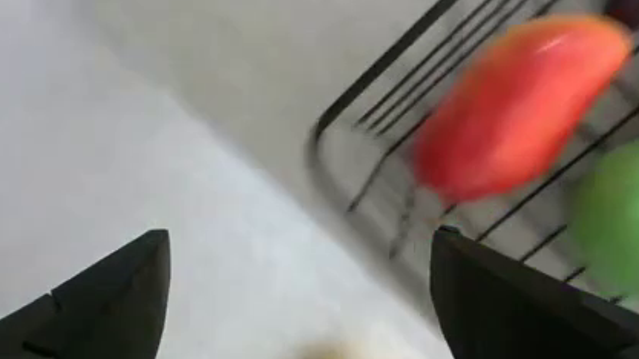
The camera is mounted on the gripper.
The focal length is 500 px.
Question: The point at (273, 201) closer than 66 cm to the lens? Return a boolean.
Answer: True

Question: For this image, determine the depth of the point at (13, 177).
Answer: 35.7 cm.

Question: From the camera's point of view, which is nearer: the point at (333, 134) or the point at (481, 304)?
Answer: The point at (481, 304).

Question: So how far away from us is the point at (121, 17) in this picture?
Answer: 33.0 cm.

